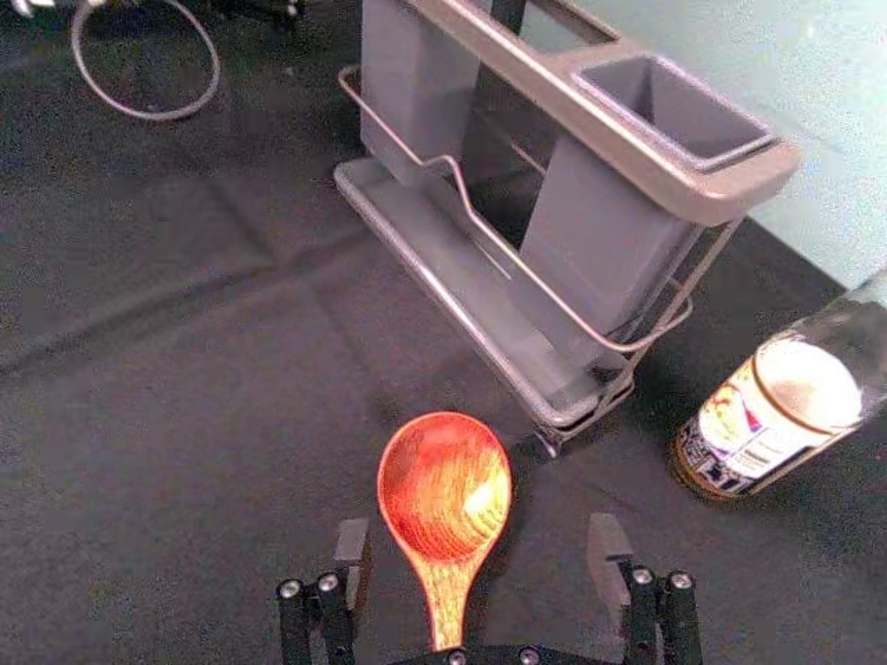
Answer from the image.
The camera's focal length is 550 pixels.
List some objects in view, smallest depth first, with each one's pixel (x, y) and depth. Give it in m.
- glass bottle: [818, 380]; 0.210 m
- wooden spoon: [444, 486]; 0.255 m
- white ring: [194, 107]; 0.371 m

